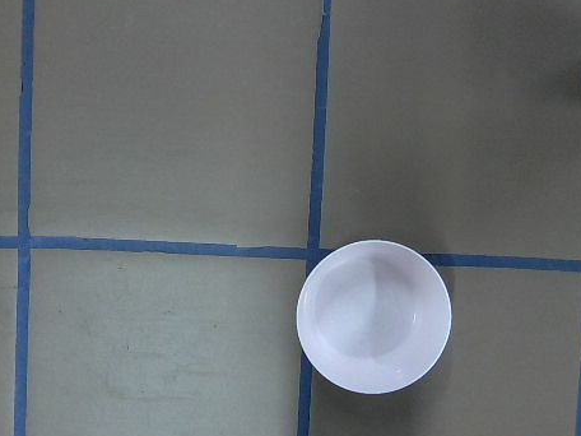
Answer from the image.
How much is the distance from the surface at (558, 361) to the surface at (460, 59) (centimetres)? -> 26.9 cm
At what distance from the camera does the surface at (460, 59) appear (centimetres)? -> 49.9 cm
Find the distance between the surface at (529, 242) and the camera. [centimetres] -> 50.2 cm
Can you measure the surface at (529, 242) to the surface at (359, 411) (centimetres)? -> 20.3 cm
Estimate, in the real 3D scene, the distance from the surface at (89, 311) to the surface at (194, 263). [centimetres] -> 9.7 cm
